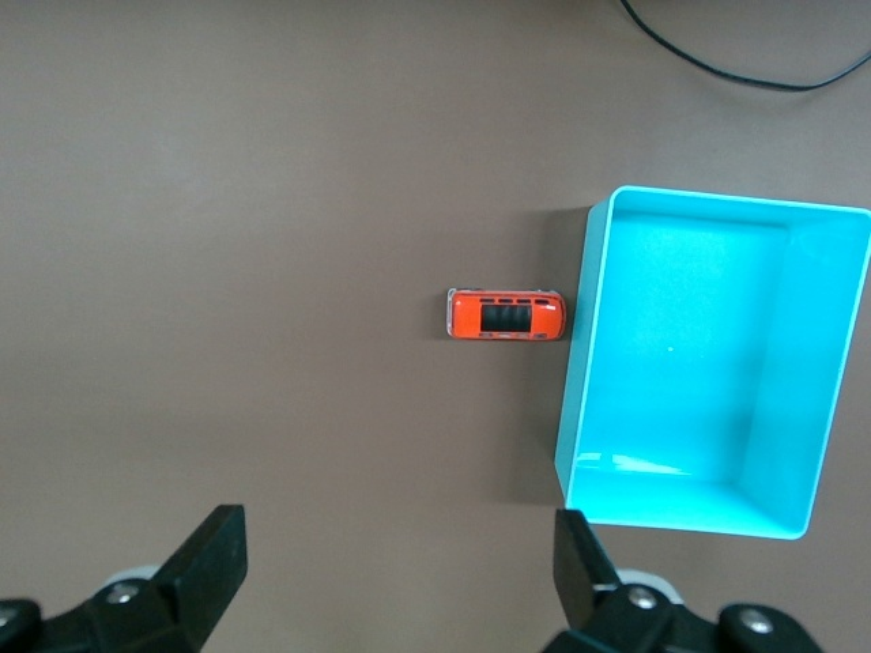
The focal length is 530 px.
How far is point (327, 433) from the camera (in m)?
0.596
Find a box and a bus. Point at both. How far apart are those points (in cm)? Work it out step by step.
Box: pixel (708, 369), depth: about 58.8 cm
Bus: pixel (506, 313), depth: about 51.9 cm
Gap across the image: about 24.3 cm
Depth gap = 58.8 - 51.9 = 6.9 cm
Straight-line distance = sqrt(gap across the image^2 + depth gap^2) = sqrt(24.3^2 + 6.9^2) = 25.3 cm
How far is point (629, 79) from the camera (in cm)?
53.4
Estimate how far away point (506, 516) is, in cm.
61.5
